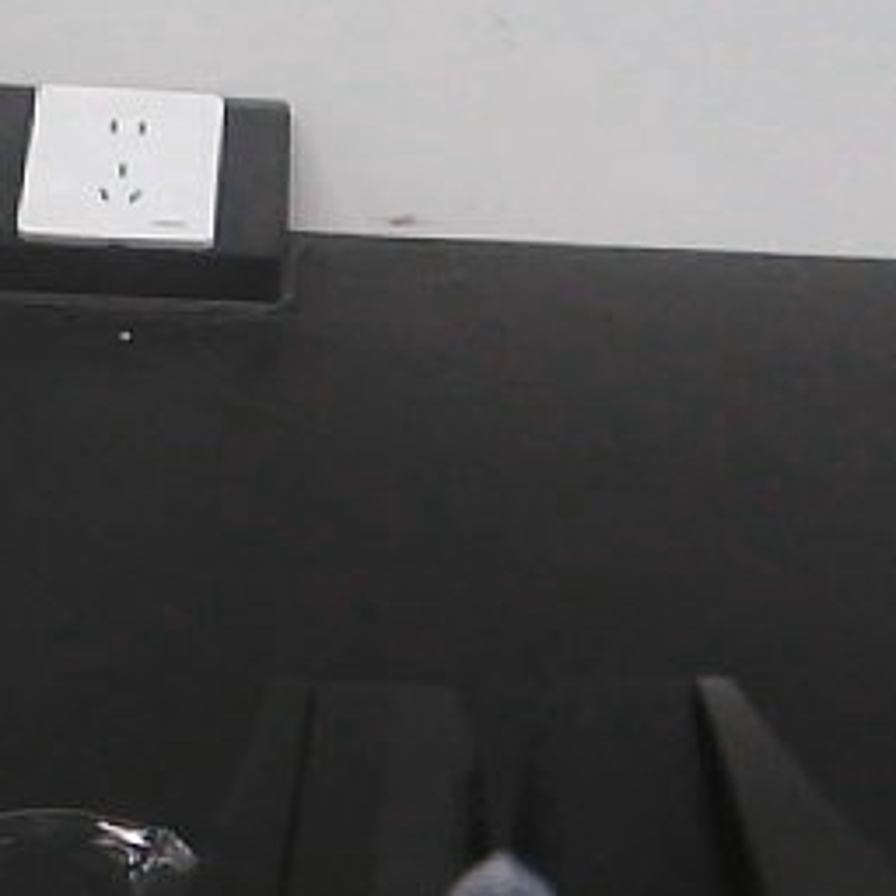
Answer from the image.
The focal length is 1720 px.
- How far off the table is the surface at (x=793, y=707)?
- ~0 mm.
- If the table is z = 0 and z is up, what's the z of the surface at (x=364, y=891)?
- ~252 mm.
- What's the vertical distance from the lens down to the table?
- ~317 mm.
